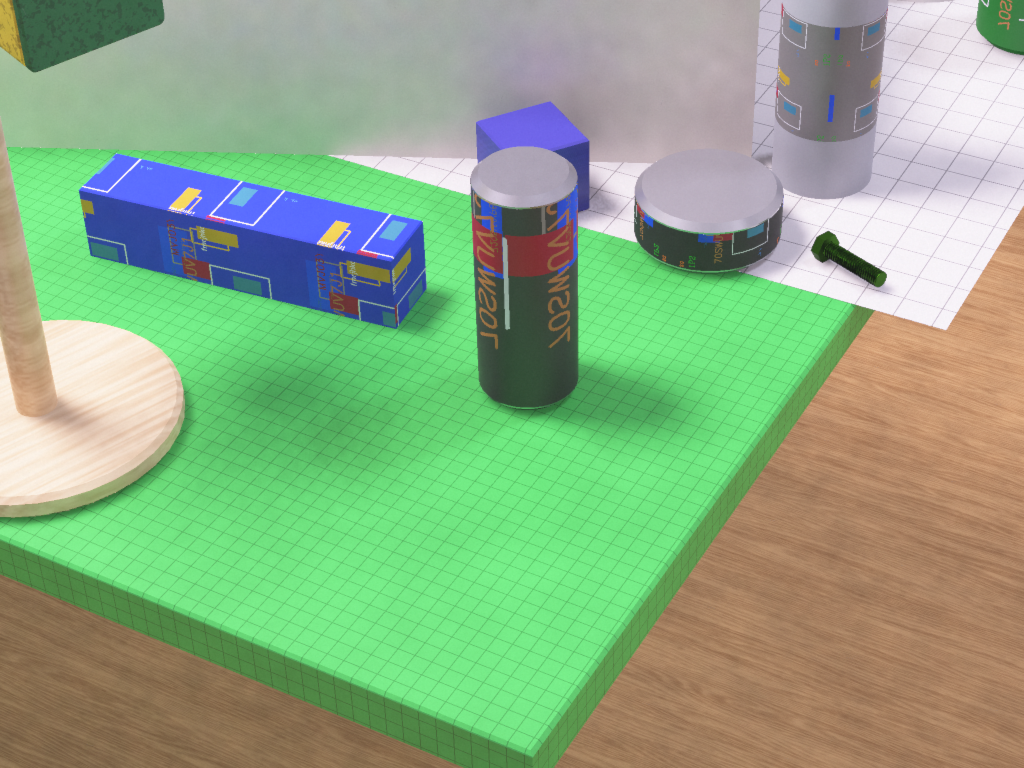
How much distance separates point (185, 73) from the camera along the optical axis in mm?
1278

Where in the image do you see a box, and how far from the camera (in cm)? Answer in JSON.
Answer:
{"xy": [256, 239], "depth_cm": 116.6}

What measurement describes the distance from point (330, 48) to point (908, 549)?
1.29 metres

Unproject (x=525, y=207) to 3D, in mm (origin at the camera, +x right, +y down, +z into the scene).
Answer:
(7, -85, 1023)

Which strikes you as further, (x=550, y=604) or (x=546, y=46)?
(x=546, y=46)

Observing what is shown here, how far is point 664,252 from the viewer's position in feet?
3.92

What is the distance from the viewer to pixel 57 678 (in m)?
2.23

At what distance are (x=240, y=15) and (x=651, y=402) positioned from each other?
35.5cm

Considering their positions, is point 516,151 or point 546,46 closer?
point 516,151

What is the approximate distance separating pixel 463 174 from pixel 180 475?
0.31 m

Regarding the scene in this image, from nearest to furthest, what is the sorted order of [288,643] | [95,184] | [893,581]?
[288,643] < [95,184] < [893,581]

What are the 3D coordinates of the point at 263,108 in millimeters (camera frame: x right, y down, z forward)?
(-151, -168, 1289)

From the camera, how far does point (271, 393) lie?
44.24 inches

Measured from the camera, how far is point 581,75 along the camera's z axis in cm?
125.6

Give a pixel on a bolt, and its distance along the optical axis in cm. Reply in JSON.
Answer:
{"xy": [846, 259], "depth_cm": 118.8}

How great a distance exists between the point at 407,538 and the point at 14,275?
23.2cm

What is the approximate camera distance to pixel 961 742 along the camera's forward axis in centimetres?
213.5

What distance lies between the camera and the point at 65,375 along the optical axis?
3.666ft

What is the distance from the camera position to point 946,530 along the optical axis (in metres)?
2.38
